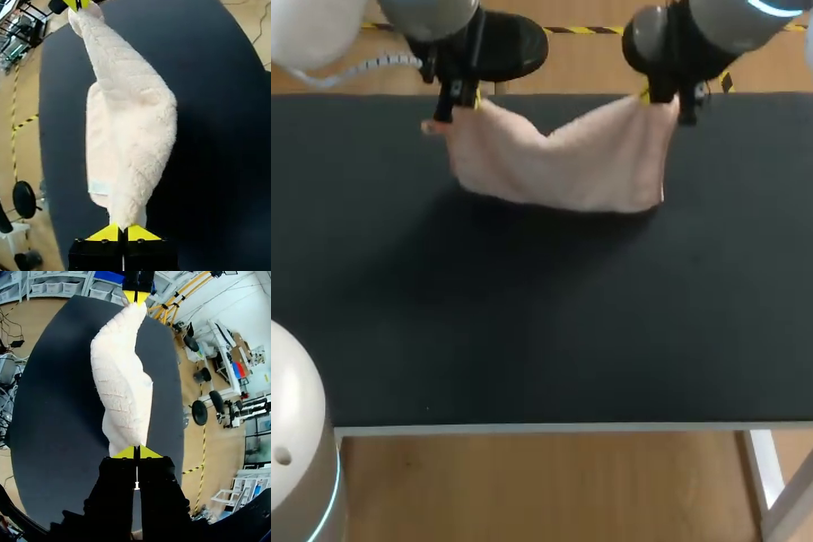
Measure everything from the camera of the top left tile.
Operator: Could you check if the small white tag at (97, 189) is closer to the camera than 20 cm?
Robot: No.
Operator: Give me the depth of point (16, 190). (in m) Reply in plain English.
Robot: Point (16, 190) appears at a camera distance of 1.051 m.
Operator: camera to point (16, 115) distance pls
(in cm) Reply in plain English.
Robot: Seen from the camera, point (16, 115) lies at a depth of 167.2 cm.
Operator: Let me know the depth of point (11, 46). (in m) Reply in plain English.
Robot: Point (11, 46) appears at a camera distance of 1.582 m.
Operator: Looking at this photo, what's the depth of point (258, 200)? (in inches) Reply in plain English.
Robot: The distance from the camera to point (258, 200) is 11.1 in.
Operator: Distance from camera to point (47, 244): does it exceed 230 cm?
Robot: No.
